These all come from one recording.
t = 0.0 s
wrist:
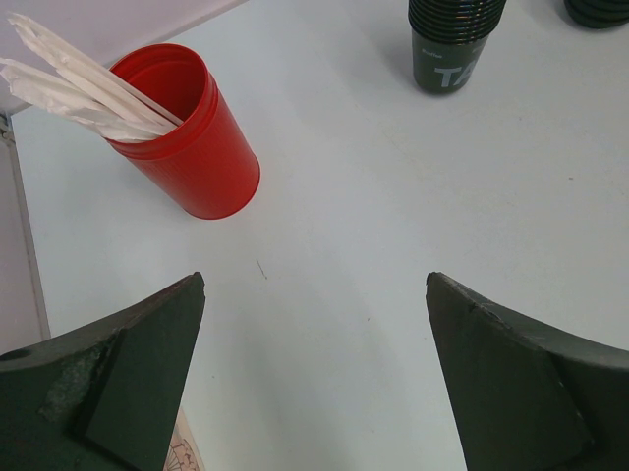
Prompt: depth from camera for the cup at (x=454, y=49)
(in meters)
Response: approximately 0.373 meters

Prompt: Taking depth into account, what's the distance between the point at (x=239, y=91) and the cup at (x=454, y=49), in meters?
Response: approximately 0.273 meters

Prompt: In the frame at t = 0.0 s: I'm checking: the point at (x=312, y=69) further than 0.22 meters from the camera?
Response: yes

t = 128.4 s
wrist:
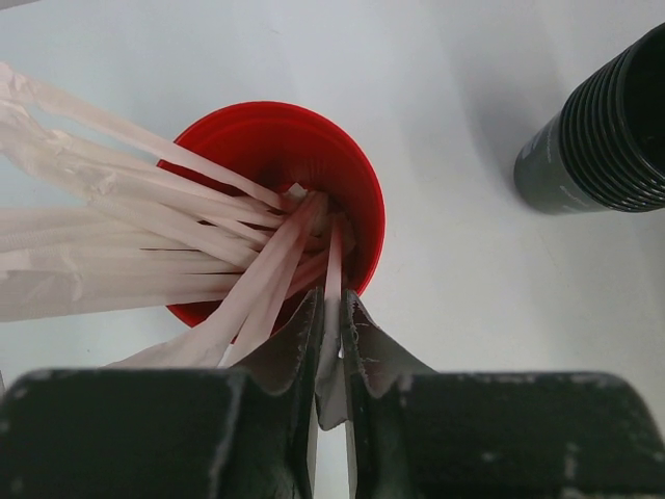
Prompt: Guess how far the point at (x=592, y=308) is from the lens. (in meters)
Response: approximately 0.325 meters

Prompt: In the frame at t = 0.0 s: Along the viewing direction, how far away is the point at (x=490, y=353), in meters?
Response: approximately 0.095 meters

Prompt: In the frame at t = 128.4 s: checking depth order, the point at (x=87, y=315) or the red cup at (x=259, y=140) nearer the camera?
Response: the red cup at (x=259, y=140)

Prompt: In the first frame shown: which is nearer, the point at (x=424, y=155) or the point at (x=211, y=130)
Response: the point at (x=211, y=130)

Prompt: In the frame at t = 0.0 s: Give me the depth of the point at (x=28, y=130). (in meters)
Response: approximately 0.537 meters

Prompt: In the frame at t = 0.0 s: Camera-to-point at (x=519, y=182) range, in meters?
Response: approximately 0.407 meters

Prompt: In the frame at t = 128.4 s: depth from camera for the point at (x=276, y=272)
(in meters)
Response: approximately 0.202 meters

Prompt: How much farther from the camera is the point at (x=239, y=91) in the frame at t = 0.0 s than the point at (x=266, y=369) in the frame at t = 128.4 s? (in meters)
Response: 0.428 meters

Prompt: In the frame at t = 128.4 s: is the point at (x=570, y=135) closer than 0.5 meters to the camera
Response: yes

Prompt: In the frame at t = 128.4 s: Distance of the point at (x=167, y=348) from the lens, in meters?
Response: approximately 0.136 meters

